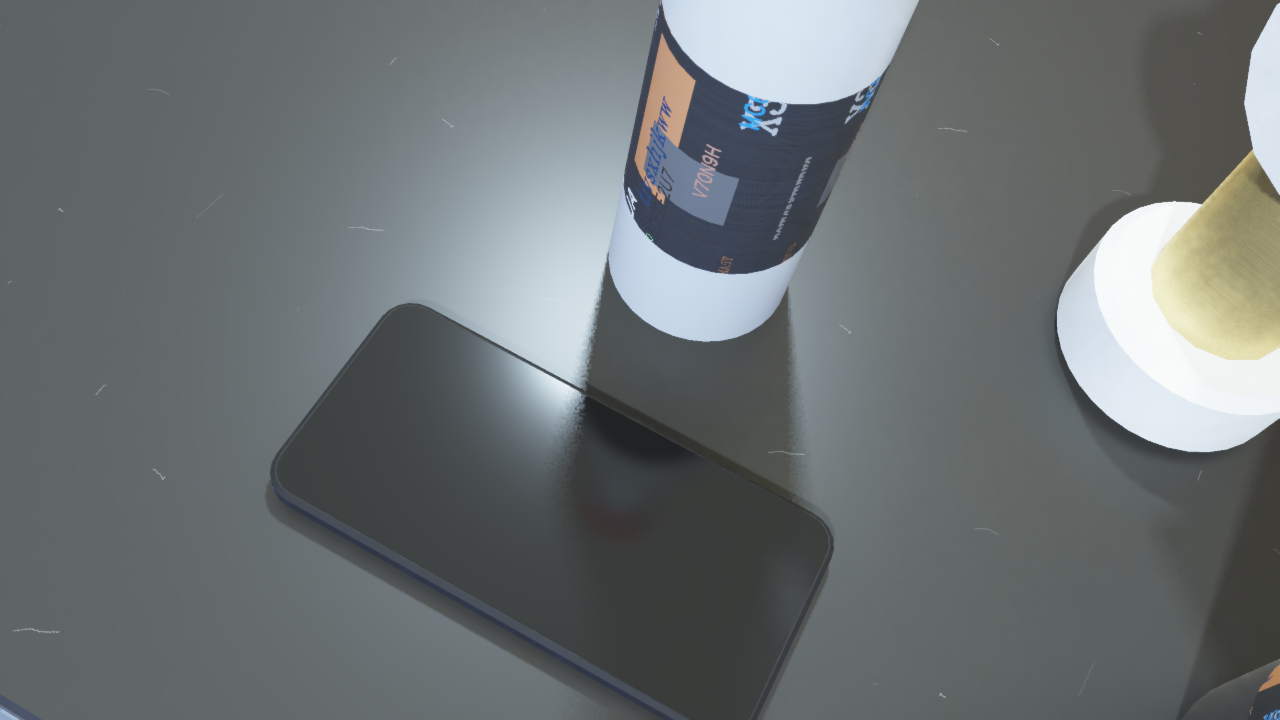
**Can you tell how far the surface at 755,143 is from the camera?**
11.9 inches

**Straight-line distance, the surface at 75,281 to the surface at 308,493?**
4.1 inches

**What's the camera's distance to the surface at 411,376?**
14.1 inches

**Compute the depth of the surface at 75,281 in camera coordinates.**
14.5 inches

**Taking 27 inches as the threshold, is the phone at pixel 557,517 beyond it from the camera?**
no

